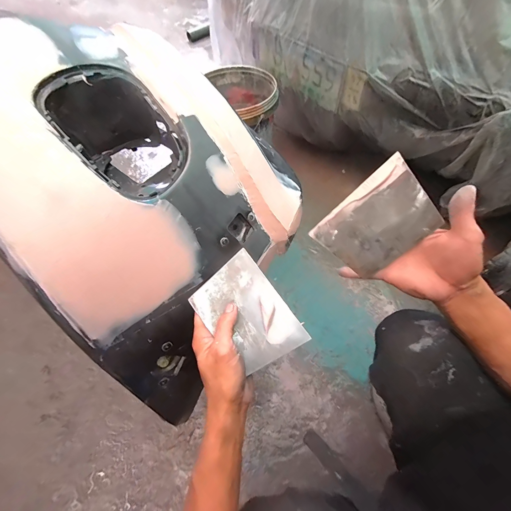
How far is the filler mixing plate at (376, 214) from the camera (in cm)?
33.9
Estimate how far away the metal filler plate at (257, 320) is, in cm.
33.3
